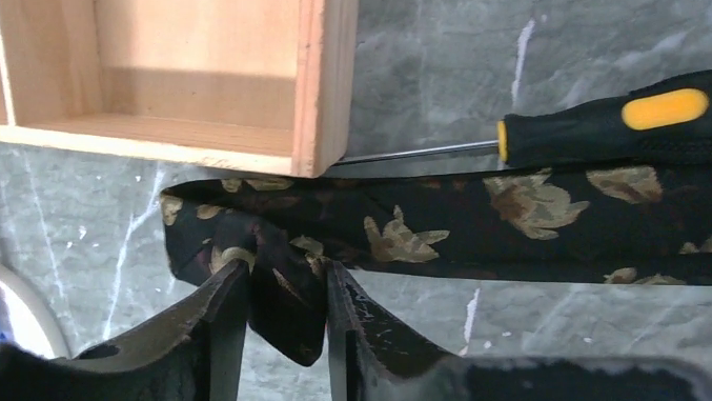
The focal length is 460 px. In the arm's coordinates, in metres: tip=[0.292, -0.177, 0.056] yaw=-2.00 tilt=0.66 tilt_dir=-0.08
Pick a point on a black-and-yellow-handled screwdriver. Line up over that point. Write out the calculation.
Black-and-yellow-handled screwdriver: at (678, 122)
Where the gripper would land: (286, 267)
Gap right in the image ≈ 0.109 m
Gap up in the image ≈ 0.049 m
Image right, in the arm's axes = (cos(yaw), sin(yaw)) = (cos(-2.00), sin(-2.00)) = (-0.416, -0.909)
Image up, in the arm's axes = (-sin(yaw), cos(yaw)) = (0.909, -0.416)
Move = gap right × image right + gap up × image up = 0.109 × (-0.416, -0.909) + 0.049 × (0.909, -0.416) = (-0.001, -0.119) m
Target = tip + move = (0.292, -0.177) + (-0.001, -0.119) = (0.291, -0.296) m
Length of the move = √((-0.001)² + (-0.119)²) = 0.119 m
Lined up to begin with (within 0.02 m)? 0.119 ≥ 0.02, so no
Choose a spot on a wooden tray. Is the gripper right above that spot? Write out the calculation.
Wooden tray: at (170, 59)
Where the gripper would land: (286, 267)
Gap right in the image ≈ -0.063 m
Gap up in the image ≈ 0.068 m
Image right, in the arm's axes = (cos(yaw), sin(yaw)) = (cos(-2.00), sin(-2.00)) = (-0.416, -0.909)
Image up, in the arm's axes = (-sin(yaw), cos(yaw)) = (0.909, -0.416)
Move = gap right × image right + gap up × image up = -0.063 × (-0.416, -0.909) + 0.068 × (0.909, -0.416) = (0.088, 0.029) m
Target = tip + move = (0.292, -0.177) + (0.088, 0.029) = (0.380, -0.148) m
Length of the move = √(0.088² + 0.029²) = 0.093 m
Lined up (within 0.02 m)? 0.093 ≥ 0.02, so no
